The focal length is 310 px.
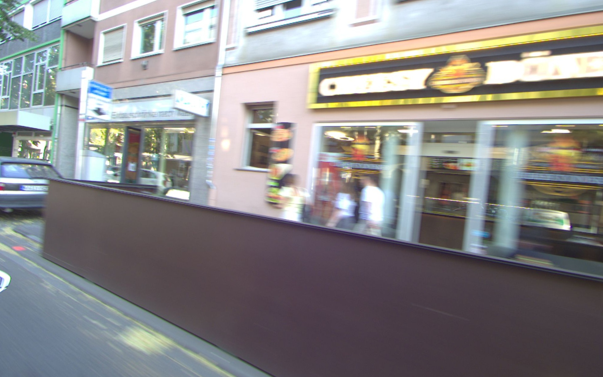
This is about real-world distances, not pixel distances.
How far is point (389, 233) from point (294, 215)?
7.19ft

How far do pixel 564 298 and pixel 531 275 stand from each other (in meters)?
3.17

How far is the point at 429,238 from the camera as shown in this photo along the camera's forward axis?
27.1ft

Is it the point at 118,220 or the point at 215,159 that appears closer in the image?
the point at 118,220

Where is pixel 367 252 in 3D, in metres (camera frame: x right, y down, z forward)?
(1.32, 1.22, 6.16)

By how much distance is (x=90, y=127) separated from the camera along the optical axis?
13.0 m

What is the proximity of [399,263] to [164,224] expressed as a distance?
15.1 ft

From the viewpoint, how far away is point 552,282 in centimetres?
257

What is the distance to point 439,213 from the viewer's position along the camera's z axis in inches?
322

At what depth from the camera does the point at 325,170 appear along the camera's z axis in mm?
7254

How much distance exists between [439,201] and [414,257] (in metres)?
4.35

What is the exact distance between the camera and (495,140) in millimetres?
9283

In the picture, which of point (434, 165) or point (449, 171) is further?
point (449, 171)

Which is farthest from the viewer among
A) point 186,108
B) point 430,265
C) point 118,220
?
point 186,108

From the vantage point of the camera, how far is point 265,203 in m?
8.04

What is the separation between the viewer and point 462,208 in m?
9.92

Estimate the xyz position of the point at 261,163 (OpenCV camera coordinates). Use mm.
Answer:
(-1314, -773, 10304)

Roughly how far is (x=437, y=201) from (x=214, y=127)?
299 inches

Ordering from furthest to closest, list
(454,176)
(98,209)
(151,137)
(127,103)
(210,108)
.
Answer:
(151,137) → (127,103) → (454,176) → (210,108) → (98,209)

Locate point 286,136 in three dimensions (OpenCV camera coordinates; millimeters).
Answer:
(-354, -1225, 7683)

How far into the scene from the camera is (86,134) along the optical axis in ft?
42.9

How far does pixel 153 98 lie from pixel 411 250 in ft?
31.0
